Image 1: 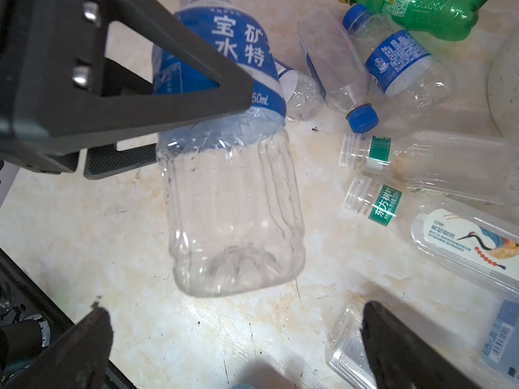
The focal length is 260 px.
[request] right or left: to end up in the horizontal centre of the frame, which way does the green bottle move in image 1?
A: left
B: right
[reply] A: left
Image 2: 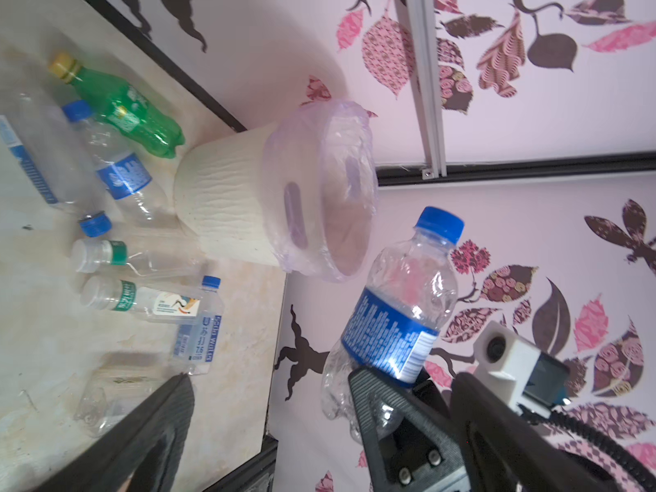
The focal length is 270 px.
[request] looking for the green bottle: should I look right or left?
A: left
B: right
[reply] A: left
